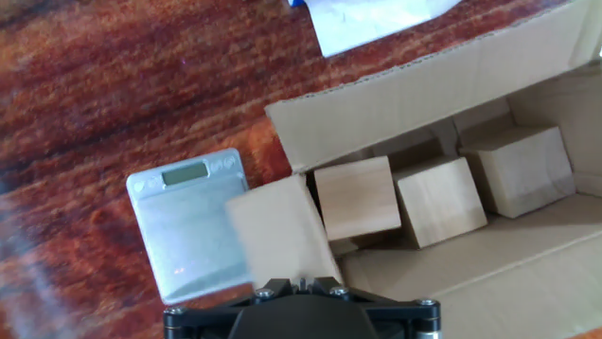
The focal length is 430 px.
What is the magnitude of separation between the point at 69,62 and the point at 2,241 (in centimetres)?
18.3

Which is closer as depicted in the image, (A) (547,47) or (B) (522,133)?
(A) (547,47)

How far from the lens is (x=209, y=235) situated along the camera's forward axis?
397 millimetres

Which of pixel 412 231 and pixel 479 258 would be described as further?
pixel 412 231

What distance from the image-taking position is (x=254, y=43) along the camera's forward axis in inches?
15.84

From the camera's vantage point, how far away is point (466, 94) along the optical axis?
250mm

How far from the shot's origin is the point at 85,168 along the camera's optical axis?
40.7 centimetres

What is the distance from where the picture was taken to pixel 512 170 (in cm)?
34.5

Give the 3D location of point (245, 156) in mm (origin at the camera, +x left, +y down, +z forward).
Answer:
(53, -12, 409)

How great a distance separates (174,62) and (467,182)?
28.1 centimetres

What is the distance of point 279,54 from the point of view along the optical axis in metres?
0.403

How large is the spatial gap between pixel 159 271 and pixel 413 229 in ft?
0.764

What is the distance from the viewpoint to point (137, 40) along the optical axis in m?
0.401

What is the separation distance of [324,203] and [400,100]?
0.128 metres

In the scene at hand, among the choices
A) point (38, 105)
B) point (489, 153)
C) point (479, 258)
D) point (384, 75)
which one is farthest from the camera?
point (38, 105)

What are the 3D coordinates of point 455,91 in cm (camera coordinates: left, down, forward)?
(-8.9, -4.5, 24.6)

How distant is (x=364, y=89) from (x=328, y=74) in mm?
185

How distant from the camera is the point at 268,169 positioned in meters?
0.410

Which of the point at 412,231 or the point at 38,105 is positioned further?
the point at 38,105

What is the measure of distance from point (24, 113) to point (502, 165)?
16.82 inches

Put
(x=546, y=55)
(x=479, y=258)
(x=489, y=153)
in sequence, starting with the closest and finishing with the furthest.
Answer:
(x=546, y=55), (x=479, y=258), (x=489, y=153)

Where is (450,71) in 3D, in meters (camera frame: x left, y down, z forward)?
(-0.081, -0.053, 0.232)

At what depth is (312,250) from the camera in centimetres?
27.0
